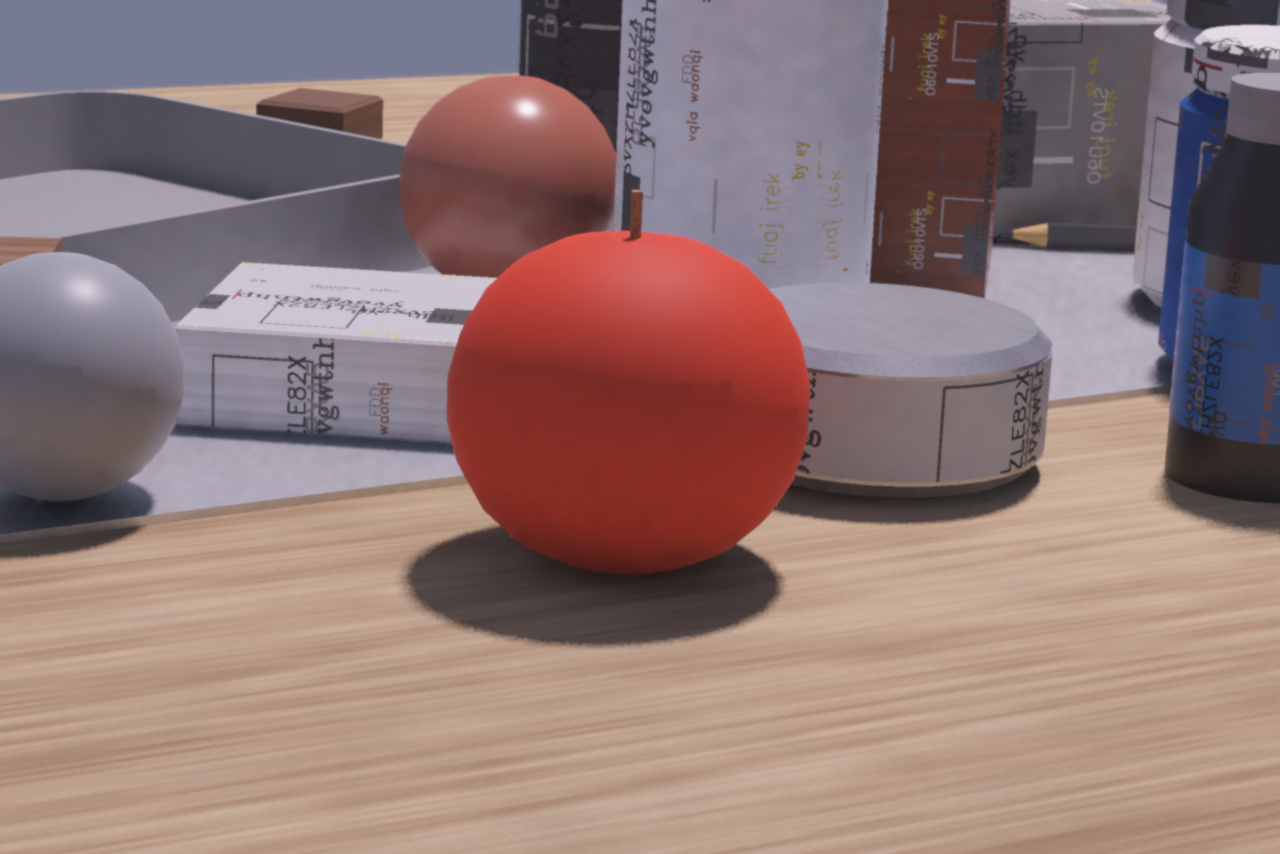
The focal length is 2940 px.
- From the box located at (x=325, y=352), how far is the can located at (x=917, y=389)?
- 148 mm
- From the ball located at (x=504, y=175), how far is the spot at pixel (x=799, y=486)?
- 175 mm
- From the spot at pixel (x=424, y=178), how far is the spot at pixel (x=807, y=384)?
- 250 mm
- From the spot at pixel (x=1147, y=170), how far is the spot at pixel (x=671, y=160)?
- 178 mm
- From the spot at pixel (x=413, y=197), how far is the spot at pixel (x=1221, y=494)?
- 266 mm
